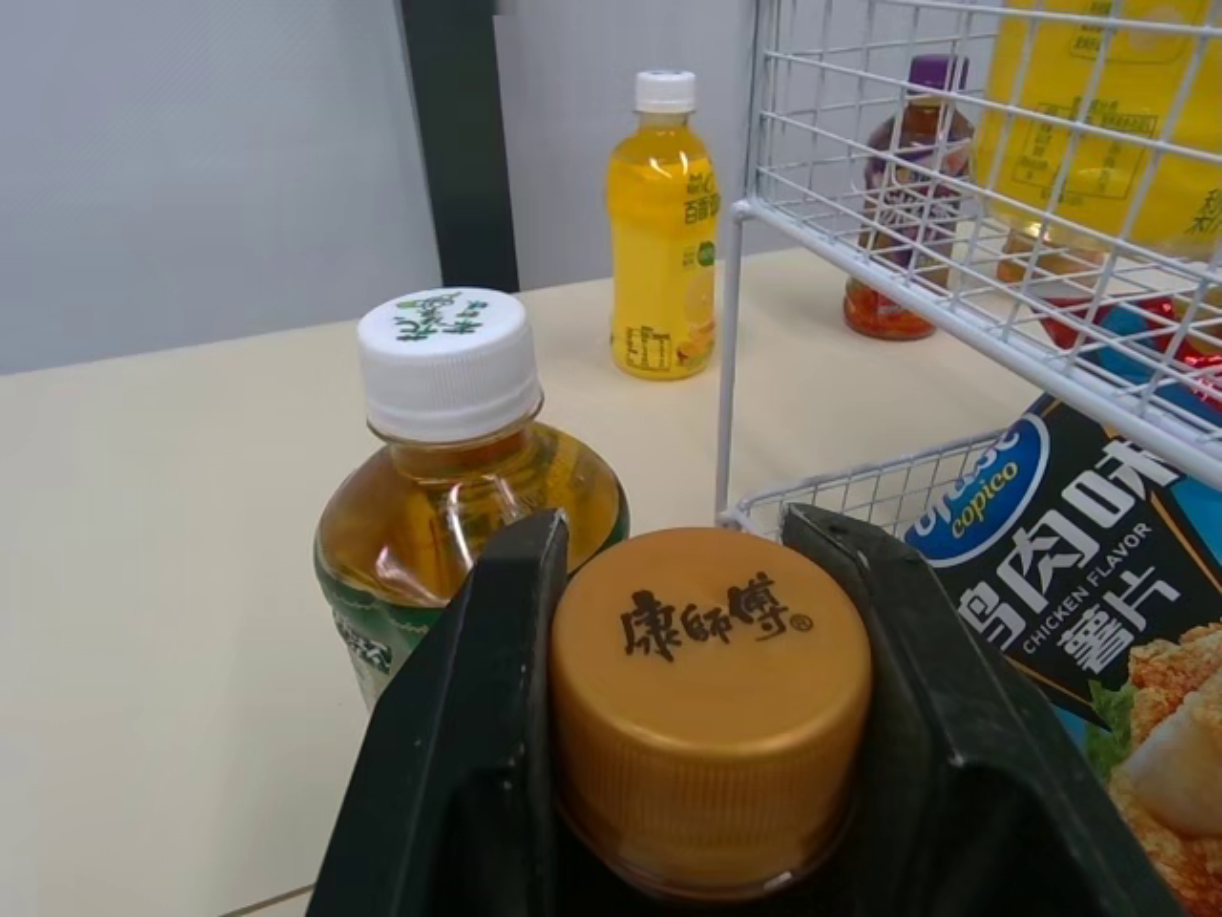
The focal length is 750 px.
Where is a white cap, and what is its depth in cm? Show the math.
Pixel: (447, 354)
Opposite edges: (365, 379), (532, 351)
Apparent size = sqrt((532 - 365)^2 + (379 - 351)^2) = 169 px
True size ≈ 2.8 cm
Depth = focal length * true size / apparent size = 750 * 2.8 / 169 = 12.4 cm
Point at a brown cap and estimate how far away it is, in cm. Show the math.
Pixel: (711, 654)
Opposite edges: (554, 713), (863, 713)
Apparent size = 863 - 554 = 309 px
True size ≈ 2.6 cm
Depth = focal length * true size / apparent size = 750 * 2.6 / 309 = 6.3 cm
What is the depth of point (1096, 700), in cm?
16.2
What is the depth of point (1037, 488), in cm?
18.7
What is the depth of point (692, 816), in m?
0.06
